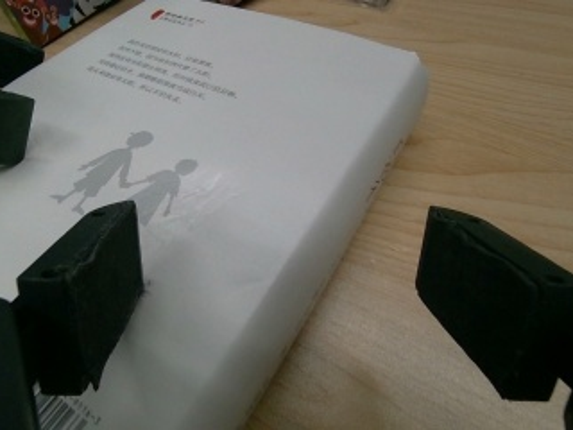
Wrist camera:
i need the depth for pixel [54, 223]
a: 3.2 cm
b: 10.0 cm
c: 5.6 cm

b

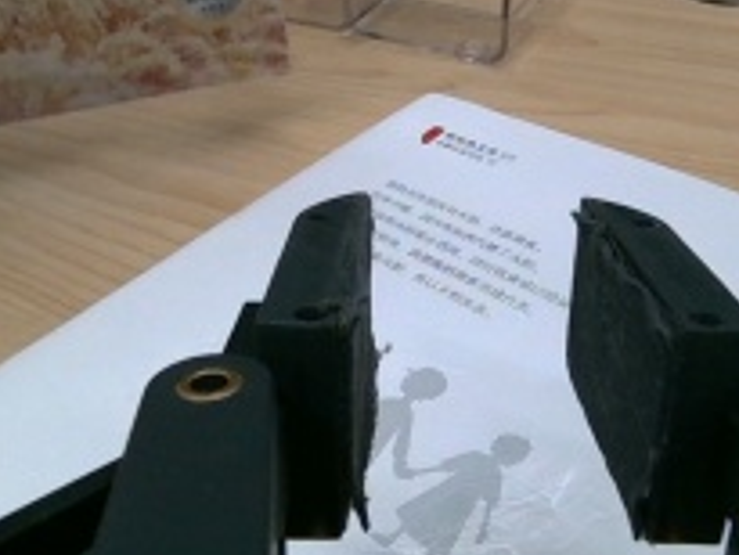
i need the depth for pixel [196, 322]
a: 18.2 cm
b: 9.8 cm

a

